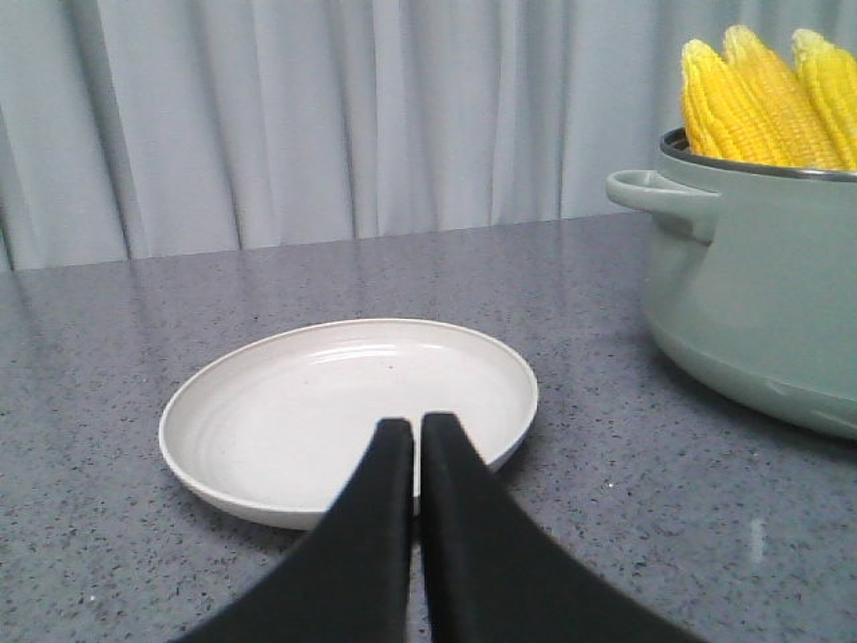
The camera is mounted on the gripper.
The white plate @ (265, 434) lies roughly 25.4 centimeters from the fingertips.
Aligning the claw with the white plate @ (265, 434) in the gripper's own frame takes 7.6 centimeters left and 13.0 centimeters down.
